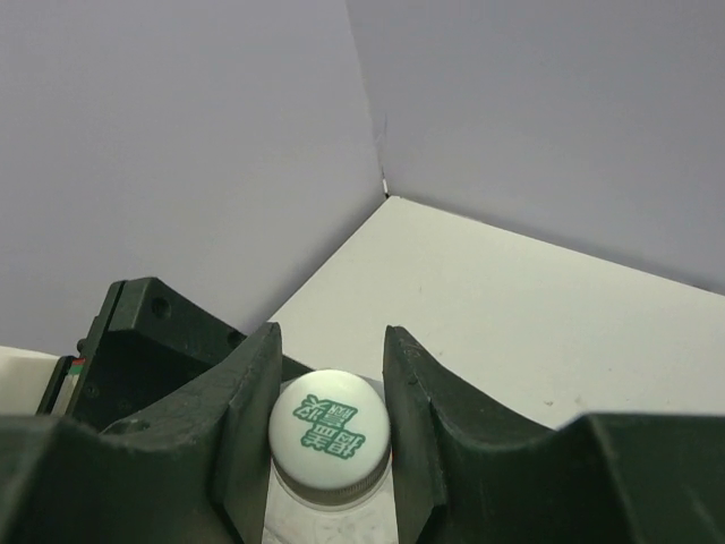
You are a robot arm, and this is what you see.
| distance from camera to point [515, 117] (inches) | 28.4 |
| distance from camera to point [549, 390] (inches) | 25.9 |
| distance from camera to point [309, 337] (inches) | 31.3 |
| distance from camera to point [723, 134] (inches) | 22.8 |
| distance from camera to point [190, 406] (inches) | 3.2 |
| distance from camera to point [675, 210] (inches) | 26.6 |
